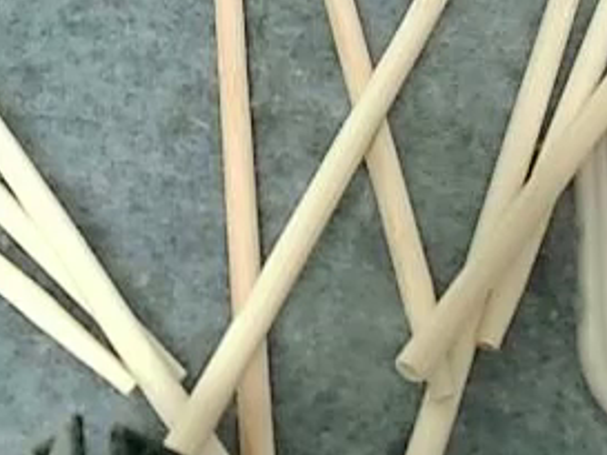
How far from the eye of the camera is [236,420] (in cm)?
17.2

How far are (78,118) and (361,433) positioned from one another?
80 mm

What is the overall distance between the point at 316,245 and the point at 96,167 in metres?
0.04

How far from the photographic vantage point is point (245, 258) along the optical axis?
183mm

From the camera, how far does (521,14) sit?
21.4 cm

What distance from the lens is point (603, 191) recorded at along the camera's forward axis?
0.641 feet

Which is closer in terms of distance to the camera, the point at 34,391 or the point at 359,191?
the point at 34,391

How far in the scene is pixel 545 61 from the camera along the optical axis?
0.682ft

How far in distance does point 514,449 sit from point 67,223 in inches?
3.48

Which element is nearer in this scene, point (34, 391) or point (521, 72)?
point (34, 391)

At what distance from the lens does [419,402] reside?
0.582 feet

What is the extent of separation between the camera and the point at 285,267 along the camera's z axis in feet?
0.59

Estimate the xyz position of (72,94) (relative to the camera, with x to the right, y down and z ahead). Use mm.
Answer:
(-45, -26, 195)

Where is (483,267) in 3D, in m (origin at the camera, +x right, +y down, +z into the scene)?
(0.032, 0.007, 0.186)

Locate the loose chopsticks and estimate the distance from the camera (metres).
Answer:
(323,180), 0.190 metres

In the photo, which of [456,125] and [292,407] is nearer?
[292,407]

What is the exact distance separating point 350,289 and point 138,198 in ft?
0.14

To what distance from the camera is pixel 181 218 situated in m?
0.19
